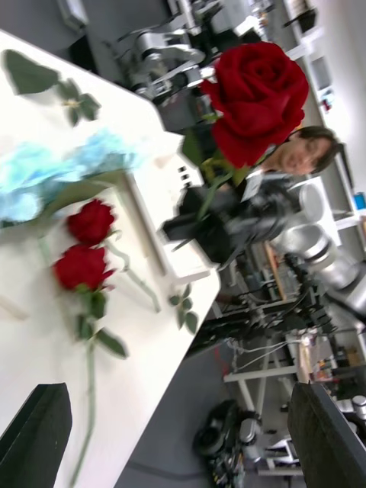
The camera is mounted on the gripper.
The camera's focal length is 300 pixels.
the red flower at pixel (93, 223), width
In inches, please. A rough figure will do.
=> 3 inches or so.
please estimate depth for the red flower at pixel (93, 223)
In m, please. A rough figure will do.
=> Its depth is about 0.49 meters.
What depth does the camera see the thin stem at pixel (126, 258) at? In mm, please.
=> Roughly 620 millimeters.
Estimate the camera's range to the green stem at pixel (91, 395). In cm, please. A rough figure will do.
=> Close to 44 centimeters.
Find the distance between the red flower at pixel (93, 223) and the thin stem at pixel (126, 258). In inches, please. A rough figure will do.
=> roughly 6 inches
